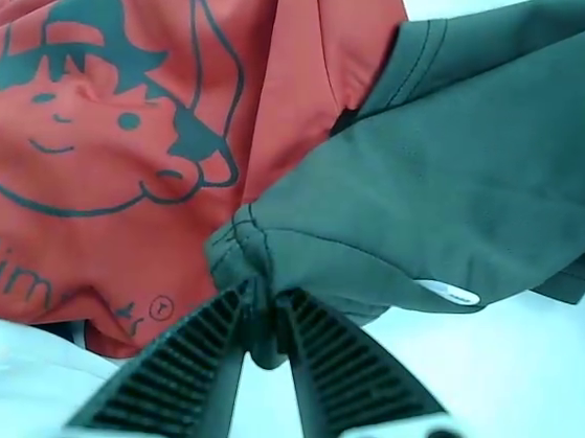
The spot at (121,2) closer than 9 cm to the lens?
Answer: nope
